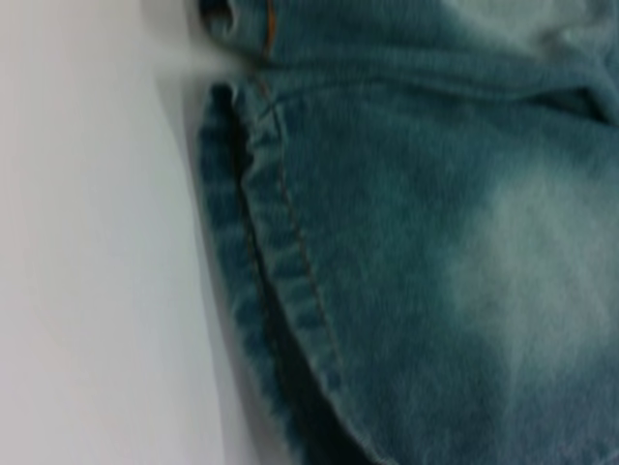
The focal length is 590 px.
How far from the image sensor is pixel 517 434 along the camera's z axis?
9.47 inches

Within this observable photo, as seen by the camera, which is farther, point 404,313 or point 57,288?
point 404,313

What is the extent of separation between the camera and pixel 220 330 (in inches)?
6.96

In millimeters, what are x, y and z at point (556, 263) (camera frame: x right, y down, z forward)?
(120, 13, 282)

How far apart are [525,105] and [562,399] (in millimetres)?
134

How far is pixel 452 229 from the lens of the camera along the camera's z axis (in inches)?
9.34

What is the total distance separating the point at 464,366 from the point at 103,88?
163 millimetres

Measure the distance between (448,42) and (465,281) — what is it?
0.097 meters

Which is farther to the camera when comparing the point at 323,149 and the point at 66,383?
the point at 323,149

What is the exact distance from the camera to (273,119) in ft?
0.600

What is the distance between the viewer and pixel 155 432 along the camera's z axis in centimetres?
16.0

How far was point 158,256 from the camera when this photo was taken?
6.67 inches

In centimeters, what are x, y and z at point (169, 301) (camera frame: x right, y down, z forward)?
(-3.8, 1.9, 16.9)

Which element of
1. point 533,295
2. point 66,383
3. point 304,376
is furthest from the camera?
point 533,295

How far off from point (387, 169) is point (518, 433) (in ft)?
0.395

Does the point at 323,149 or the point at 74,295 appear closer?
the point at 74,295

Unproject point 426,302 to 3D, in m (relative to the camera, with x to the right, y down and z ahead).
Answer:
(0.047, 0.026, 0.224)

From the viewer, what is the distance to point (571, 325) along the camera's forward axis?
281mm

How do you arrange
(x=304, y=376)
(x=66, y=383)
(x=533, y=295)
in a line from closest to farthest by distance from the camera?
(x=66, y=383)
(x=304, y=376)
(x=533, y=295)

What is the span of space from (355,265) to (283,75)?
6.9 cm

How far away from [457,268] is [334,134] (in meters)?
0.077

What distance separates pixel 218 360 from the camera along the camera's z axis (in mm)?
175

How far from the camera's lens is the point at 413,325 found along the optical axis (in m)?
0.219
